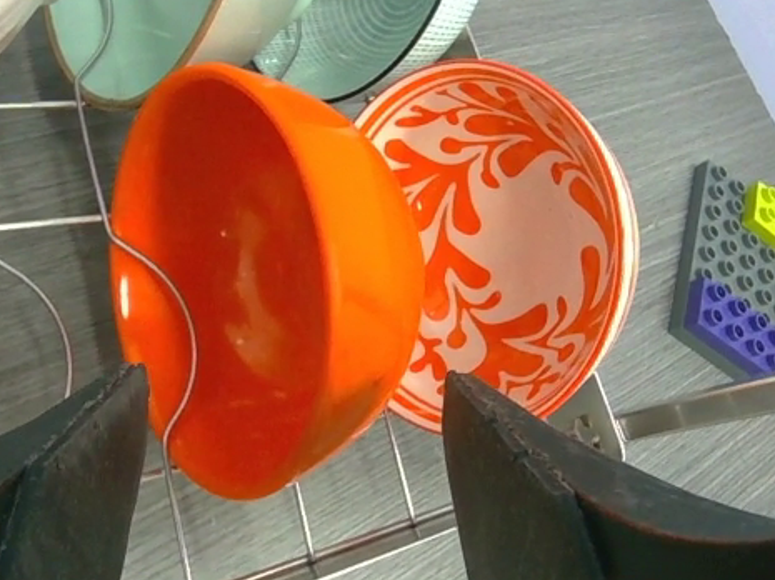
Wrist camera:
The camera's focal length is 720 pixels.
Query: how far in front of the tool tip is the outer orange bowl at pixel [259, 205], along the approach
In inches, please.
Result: around 2.7 inches
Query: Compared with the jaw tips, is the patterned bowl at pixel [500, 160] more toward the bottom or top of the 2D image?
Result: top
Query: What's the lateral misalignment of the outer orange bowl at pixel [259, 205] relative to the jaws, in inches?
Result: 0.4 inches left
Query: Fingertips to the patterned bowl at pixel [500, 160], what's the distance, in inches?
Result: around 5.4 inches
